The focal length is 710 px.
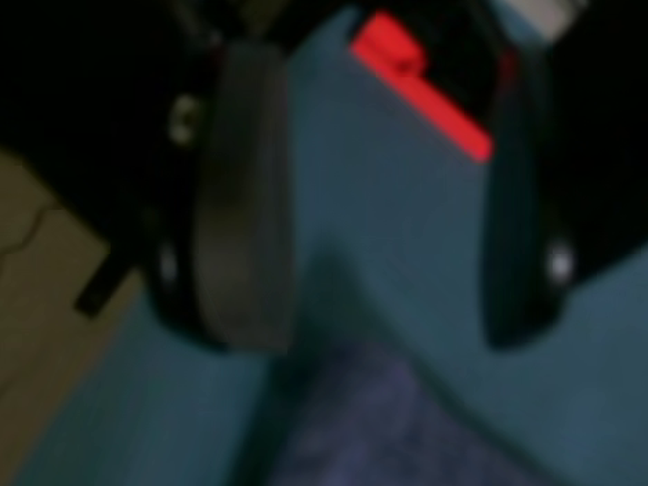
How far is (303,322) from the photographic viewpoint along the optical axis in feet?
0.562

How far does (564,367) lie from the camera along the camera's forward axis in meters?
0.214

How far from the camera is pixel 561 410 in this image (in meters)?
0.205

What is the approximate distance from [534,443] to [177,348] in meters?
0.102

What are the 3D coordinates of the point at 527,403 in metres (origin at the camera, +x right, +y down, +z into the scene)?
(0.057, 0.046, 0.199)

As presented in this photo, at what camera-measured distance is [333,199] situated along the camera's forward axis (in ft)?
0.643

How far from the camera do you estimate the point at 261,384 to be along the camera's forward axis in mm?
159

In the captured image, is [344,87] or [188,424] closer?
[188,424]

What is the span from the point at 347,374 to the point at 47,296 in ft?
2.816

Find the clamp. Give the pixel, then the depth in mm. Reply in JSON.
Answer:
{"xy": [404, 55], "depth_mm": 231}

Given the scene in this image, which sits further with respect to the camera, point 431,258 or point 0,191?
point 0,191

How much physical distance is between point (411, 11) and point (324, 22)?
0.030m

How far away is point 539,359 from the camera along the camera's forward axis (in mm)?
210

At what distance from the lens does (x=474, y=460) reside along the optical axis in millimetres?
172

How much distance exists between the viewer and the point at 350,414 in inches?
6.10

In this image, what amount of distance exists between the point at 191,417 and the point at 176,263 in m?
0.072

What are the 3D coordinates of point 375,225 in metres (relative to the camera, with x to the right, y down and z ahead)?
(0.014, -0.004, 0.200)
